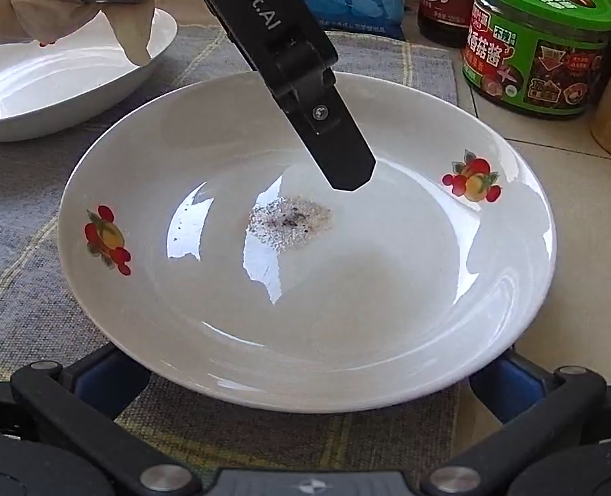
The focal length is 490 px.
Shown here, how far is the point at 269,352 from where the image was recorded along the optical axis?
14.3 cm

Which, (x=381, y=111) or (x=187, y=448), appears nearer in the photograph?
(x=187, y=448)

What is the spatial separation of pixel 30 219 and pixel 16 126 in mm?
55

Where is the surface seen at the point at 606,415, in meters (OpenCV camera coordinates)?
(0.054, 0.031, 0.074)

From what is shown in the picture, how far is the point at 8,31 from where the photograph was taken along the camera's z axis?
14.0cm

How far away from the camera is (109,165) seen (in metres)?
0.183

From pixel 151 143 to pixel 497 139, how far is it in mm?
146

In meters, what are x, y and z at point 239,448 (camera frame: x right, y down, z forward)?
(-0.019, 0.059, 0.136)

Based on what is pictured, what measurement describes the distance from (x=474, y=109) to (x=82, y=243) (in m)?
0.241

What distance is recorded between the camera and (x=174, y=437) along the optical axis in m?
0.138

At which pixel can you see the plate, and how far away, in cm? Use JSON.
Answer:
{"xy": [306, 246], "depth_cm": 18.9}

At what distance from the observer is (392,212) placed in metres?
0.200

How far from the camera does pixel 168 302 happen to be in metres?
0.164

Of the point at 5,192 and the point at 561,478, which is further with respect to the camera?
the point at 5,192

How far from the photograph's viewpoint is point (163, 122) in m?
0.204

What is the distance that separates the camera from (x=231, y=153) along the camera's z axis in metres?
0.219

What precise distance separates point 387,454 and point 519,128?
0.217 meters

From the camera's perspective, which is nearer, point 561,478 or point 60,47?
point 561,478
